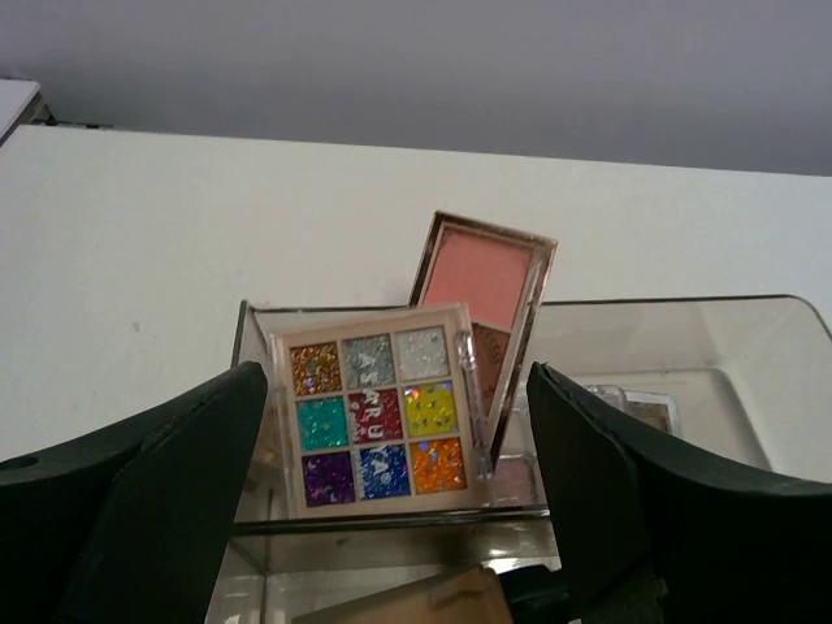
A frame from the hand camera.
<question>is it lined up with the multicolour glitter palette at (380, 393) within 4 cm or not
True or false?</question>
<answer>True.</answer>
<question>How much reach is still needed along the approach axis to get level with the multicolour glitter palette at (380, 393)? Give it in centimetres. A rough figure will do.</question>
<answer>1</answer>
